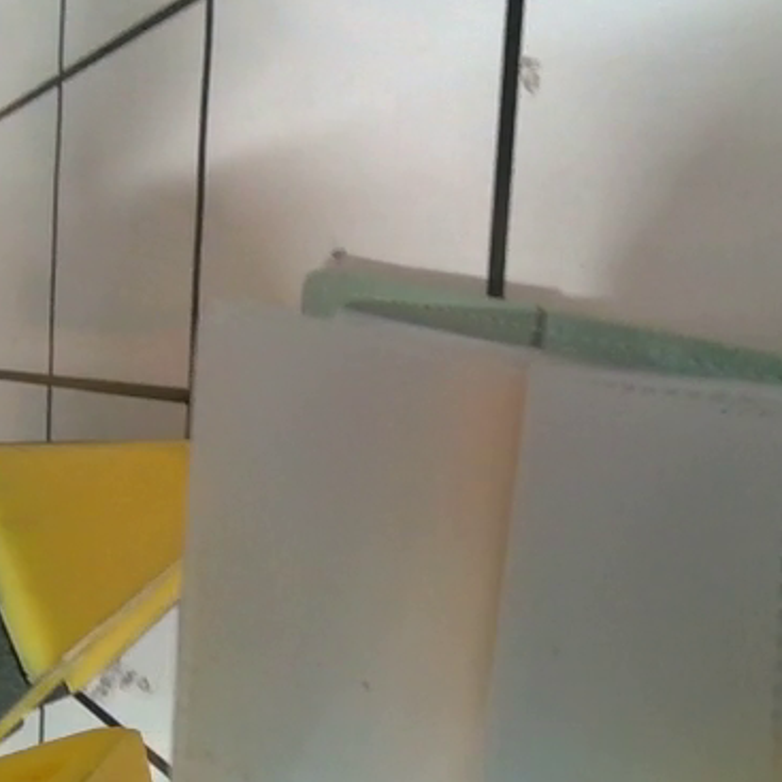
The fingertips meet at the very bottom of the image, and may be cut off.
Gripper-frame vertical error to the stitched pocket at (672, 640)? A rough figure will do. In the end effector frame, the vertical misalignment between the approach axis and the stitched pocket at (672, 640) is 26 millimetres up.
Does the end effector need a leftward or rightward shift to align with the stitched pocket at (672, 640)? The stitched pocket at (672, 640) lies to the gripper's right.
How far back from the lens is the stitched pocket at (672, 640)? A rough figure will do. The camera sees the stitched pocket at (672, 640) at a depth of 72 millimetres.
